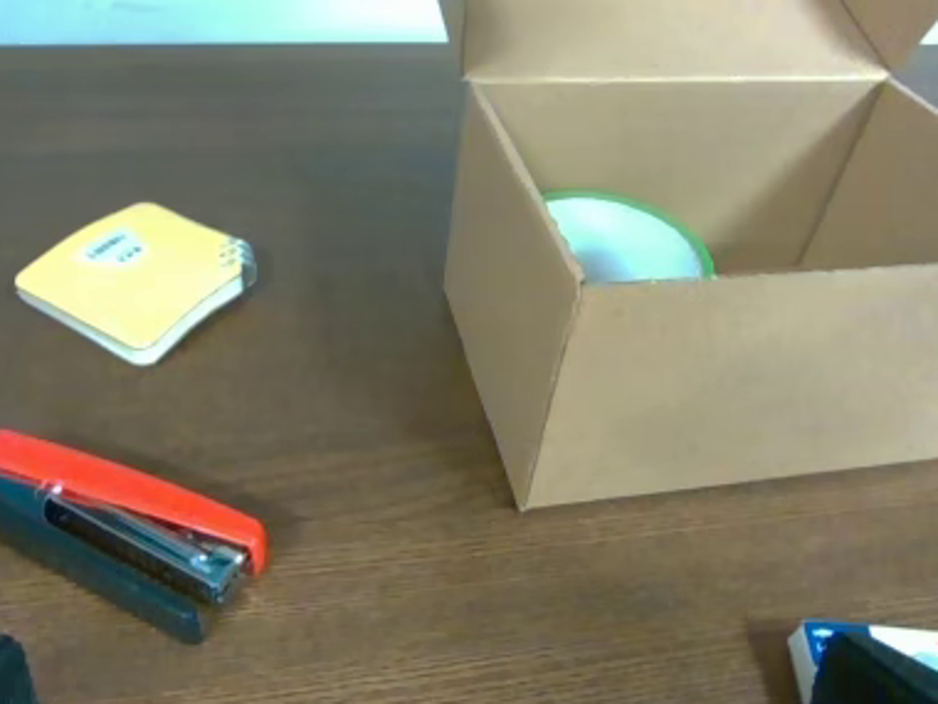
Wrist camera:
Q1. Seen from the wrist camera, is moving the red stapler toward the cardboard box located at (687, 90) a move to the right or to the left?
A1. right

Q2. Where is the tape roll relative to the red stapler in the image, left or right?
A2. right

